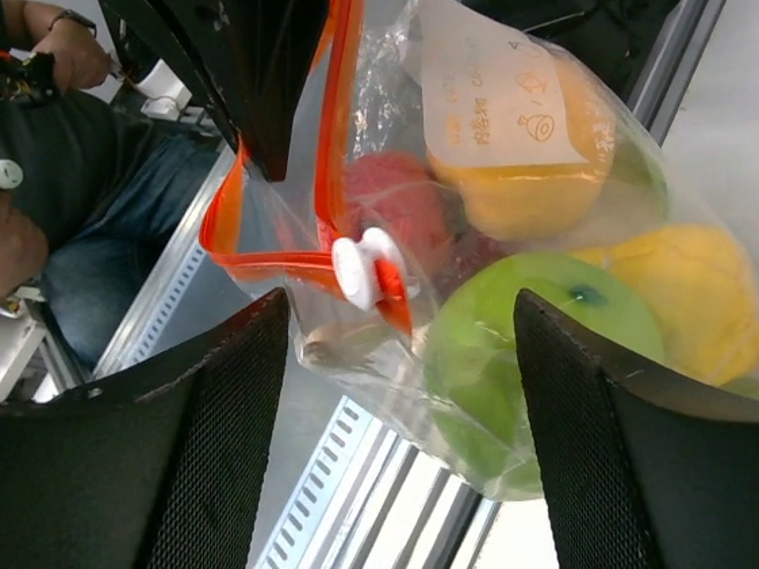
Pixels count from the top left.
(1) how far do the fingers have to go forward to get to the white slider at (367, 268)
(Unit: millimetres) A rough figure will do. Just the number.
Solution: 11
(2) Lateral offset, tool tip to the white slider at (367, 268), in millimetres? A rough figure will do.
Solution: 9 left
